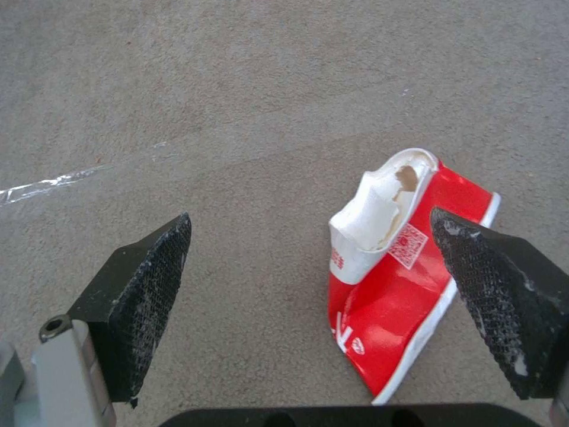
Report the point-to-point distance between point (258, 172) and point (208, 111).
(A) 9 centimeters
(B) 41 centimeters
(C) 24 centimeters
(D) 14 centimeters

A

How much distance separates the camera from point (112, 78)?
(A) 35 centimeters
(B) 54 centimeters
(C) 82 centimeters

A

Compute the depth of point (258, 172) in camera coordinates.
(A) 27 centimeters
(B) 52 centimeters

A

